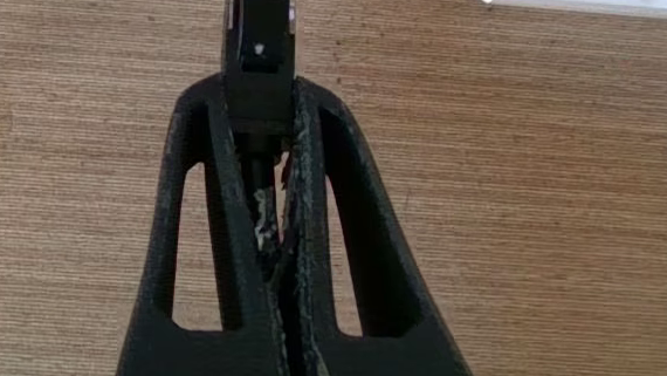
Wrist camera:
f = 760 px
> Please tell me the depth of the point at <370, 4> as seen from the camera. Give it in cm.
It's 17.0 cm away.
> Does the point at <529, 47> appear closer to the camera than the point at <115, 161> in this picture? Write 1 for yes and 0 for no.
0
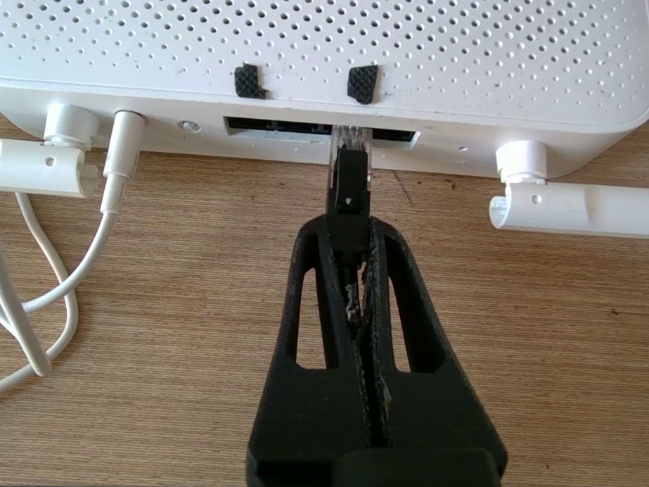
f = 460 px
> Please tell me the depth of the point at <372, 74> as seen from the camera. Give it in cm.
It's 13.5 cm away.
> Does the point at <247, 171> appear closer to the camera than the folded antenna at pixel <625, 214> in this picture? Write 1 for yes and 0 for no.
0
